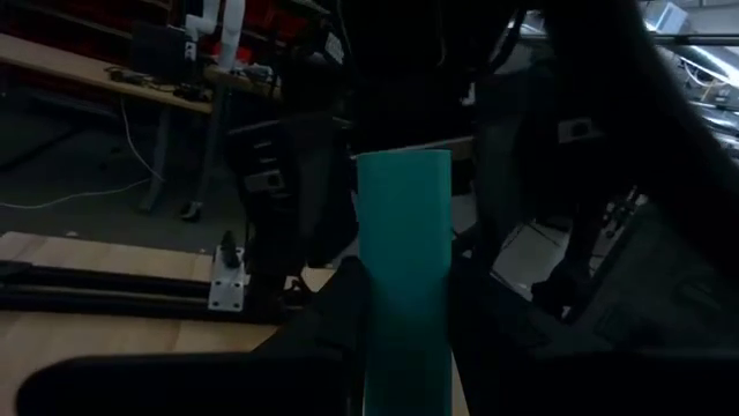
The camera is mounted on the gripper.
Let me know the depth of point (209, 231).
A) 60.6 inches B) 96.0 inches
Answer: B)
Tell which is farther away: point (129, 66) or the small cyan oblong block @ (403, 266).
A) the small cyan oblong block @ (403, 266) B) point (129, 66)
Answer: B)
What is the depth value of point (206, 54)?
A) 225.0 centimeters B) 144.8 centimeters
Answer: A)
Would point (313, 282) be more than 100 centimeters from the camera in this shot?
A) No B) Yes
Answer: A)
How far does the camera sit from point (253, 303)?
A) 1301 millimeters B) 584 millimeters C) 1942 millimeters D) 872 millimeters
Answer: B)
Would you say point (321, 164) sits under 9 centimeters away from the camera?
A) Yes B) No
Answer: B)
